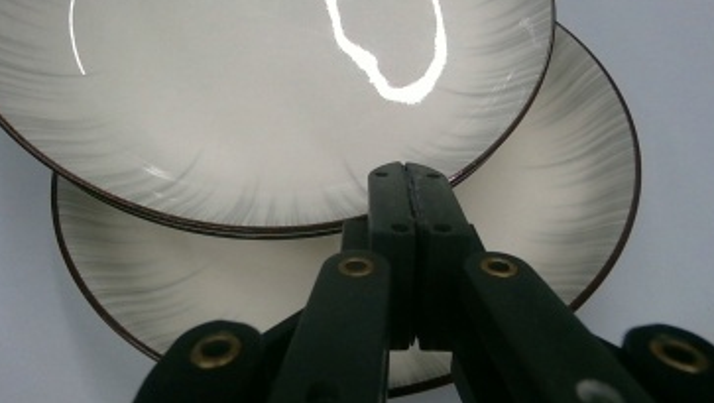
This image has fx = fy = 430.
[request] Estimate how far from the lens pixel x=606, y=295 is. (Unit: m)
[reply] The distance from the camera to pixel x=606, y=295 is 0.120 metres.
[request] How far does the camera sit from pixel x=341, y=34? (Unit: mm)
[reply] The camera sees pixel x=341, y=34 at a depth of 182 millimetres.
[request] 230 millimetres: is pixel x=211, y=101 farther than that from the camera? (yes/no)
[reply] No
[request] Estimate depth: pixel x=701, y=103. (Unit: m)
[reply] The estimated depth of pixel x=701, y=103 from the camera is 0.175 metres.
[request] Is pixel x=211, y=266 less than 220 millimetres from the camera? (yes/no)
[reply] Yes
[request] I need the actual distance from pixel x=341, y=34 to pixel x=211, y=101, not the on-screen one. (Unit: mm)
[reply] The estimated distance from pixel x=211, y=101 to pixel x=341, y=34 is 62 millimetres.
